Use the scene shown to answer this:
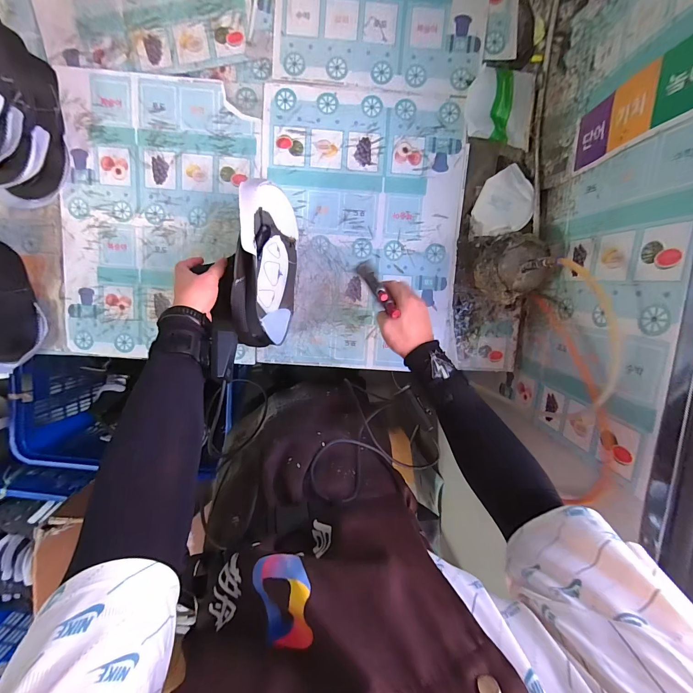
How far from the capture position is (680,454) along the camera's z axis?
1.247ft

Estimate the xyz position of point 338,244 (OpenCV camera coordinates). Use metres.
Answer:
(-0.015, -0.204, 0.659)

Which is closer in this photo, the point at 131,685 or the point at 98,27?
the point at 131,685

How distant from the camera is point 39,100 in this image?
573mm

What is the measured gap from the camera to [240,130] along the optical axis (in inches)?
24.69

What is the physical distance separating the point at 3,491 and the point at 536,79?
1.870 metres

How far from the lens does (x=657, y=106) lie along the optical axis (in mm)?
416

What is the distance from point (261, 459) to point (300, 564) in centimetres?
20.2

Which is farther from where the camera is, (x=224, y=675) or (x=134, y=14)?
(x=134, y=14)

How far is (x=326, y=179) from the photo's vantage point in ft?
2.094

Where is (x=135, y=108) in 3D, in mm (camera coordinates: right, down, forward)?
(-397, -449, 617)

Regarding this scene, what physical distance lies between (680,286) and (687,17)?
0.316 m

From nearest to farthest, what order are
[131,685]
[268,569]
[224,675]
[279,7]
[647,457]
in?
[131,685] → [224,675] → [268,569] → [647,457] → [279,7]

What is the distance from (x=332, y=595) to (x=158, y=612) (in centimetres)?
12.7

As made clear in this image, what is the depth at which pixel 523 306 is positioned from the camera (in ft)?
2.244

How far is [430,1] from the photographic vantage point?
601 mm

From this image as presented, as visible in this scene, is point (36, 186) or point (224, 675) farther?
point (36, 186)

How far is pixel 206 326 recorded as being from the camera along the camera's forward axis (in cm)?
47.1

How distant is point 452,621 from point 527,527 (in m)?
0.169

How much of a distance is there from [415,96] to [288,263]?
0.399 m

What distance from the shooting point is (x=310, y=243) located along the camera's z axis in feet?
2.154

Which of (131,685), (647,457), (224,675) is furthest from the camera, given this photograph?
(647,457)

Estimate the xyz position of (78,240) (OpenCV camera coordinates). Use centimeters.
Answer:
(-53.3, -21.1, 65.2)
